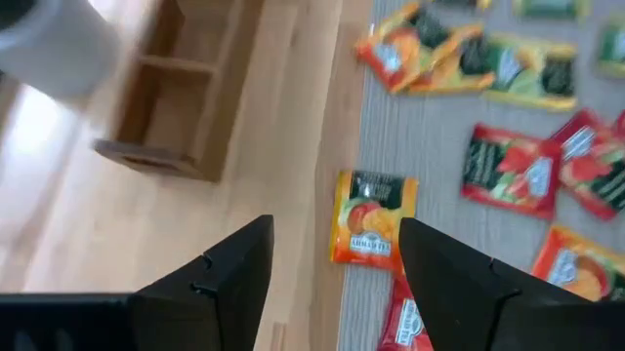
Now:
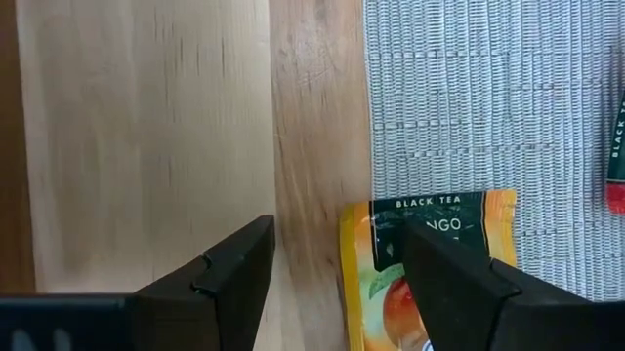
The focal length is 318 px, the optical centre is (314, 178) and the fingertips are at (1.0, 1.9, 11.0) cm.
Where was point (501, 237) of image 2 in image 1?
[410, 199]
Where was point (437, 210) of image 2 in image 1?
[381, 176]
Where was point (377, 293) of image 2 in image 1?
[347, 209]
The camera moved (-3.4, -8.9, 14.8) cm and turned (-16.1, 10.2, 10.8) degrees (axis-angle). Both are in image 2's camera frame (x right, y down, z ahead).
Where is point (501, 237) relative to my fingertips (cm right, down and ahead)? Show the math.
Match in image 1: (410, 199)
Lens distortion: small
Without the rotation = (410, 199) rotated by (16.1, -10.2, -10.8) degrees = (346, 97)
Disparity in x = 346 - 501 = -155 px
Pixels from centre = 346 - 314 = 32 px
Depth = (focal length * move right - pixels from centre * move ahead) / disparity = (318 * (-3.4) - 32 * 14.8) / (-155) = (-1081.2 - 473.6) / (-155) = -1554.8 / (-155) = 10.0 cm
Right of the camera = (x - centre x) * depth / focal length = (501 - 314) * 10.0 / 318 = 5.9 cm
Down from the camera = (y - centre y) * depth / focal length = (237 - 178) * 10.0 / 318 = 1.9 cm
From the fingertips = (right, down, depth) - fingertips = (5.9, 1.9, 10.0) - (1.0, 1.9, 11.0) = (4.9, 0.0, -1.0) cm
Would the fingertips close on that exact spot? maybe
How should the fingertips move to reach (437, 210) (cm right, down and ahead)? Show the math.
Match in image 1: (381, 176)
Lens distortion: small
Without the rotation = (381, 176) rotated by (16.1, -10.2, -10.8) degrees = (315, 78)
Disparity in y = 78 - 210 = -132 px
Pixels from centre = 78 - 178 = -100 px
Depth = (focal length * move down - pixels from centre * move ahead) / disparity = (318 * (-8.9) - (-100) * 14.8) / (-132) = (-2830.2 - (-1480)) / (-132) = -1350.2 / (-132) = 10.2 cm
Right of the camera = (x - centre x) * depth / focal length = (437 - 314) * 10.2 / 318 = 3.9 cm
Down from the camera = (y - centre y) * depth / focal length = (210 - 178) * 10.2 / 318 = 1.0 cm
From the fingertips = (right, down, depth) - fingertips = (3.9, 1.0, 10.2) - (1.0, 1.9, 11.0) = (2.9, -0.9, -0.8) cm
Would the fingertips close on that exact spot? maybe
